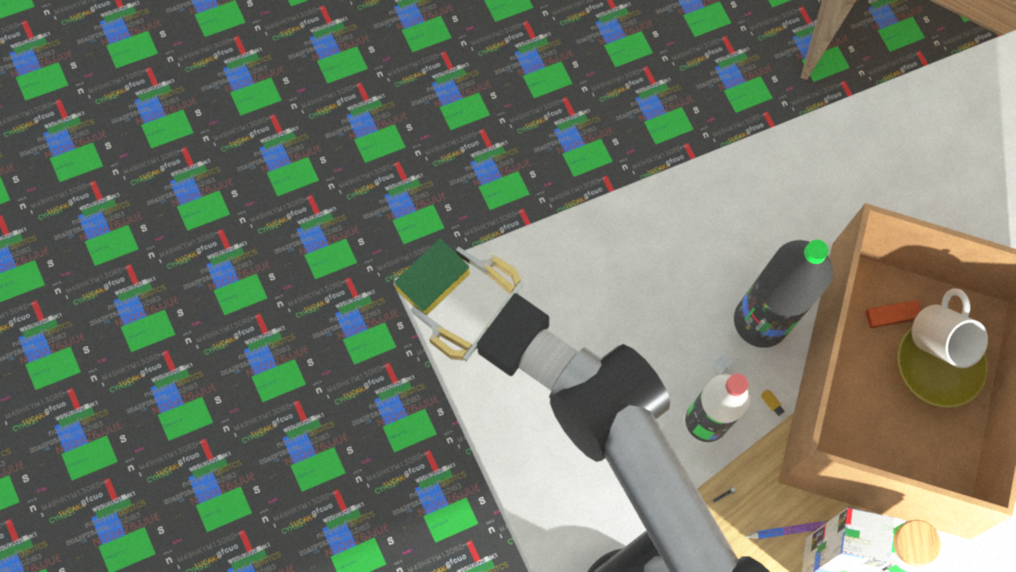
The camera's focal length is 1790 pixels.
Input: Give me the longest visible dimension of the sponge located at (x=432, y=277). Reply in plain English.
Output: Maybe 0.3 ft.
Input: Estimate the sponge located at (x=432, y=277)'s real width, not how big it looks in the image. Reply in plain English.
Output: That'd be about 0.2 ft.
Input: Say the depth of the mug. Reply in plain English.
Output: The camera is 8.6 ft from the mug.
